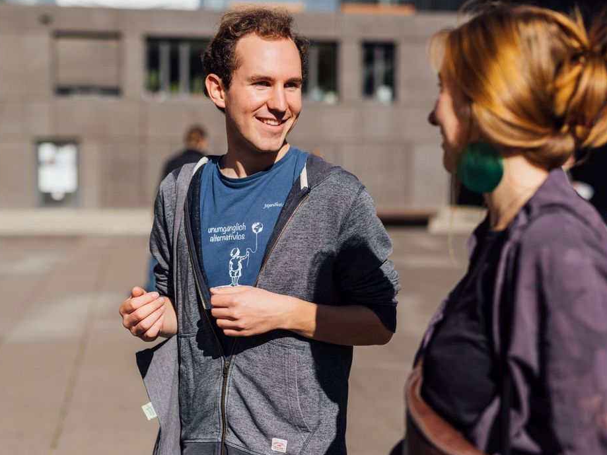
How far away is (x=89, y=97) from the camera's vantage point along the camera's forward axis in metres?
30.0

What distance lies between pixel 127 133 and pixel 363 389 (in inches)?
987

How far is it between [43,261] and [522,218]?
46.2 ft

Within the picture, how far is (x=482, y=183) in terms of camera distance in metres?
1.54

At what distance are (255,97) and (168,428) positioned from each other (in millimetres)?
944

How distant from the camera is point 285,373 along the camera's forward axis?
216cm

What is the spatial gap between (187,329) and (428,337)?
88 cm

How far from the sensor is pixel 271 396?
2.15 m

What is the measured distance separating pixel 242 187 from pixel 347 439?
10.6ft

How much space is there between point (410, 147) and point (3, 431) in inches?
1061

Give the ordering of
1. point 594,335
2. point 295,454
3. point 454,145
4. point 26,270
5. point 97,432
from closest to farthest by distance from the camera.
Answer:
1. point 594,335
2. point 454,145
3. point 295,454
4. point 97,432
5. point 26,270

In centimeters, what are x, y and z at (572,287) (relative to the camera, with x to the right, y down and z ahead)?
(44, 10, 133)

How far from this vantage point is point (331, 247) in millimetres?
2212

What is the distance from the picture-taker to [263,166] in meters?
2.36

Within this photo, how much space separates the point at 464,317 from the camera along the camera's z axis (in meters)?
1.50

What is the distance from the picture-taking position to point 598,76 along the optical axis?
147 centimetres

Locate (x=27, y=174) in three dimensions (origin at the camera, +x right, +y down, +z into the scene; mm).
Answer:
(-9899, -1919, 29615)

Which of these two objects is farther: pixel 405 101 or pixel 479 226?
pixel 405 101

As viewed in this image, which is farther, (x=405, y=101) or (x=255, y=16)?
(x=405, y=101)

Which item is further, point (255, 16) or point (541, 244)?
point (255, 16)

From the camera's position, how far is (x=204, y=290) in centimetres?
224

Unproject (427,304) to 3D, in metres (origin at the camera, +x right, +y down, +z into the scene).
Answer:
(1.51, 0.94, 9.92)

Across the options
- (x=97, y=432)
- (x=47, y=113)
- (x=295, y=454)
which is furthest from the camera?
(x=47, y=113)
